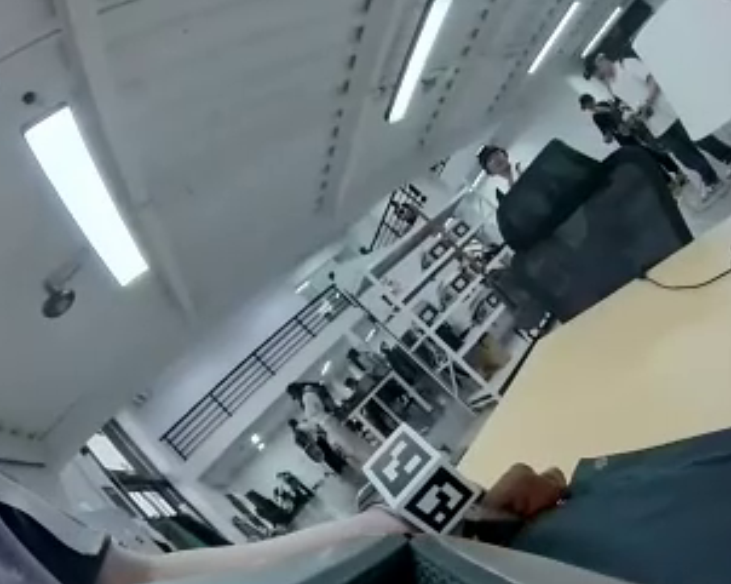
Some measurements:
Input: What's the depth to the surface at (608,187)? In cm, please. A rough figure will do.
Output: 82 centimeters
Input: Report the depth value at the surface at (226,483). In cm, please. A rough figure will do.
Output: 358 centimeters
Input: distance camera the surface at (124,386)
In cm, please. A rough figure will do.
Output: 318 centimeters
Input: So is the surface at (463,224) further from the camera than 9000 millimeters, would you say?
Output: no
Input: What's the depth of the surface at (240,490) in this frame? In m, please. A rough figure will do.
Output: 3.55 meters
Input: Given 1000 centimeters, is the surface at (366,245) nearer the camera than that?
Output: yes
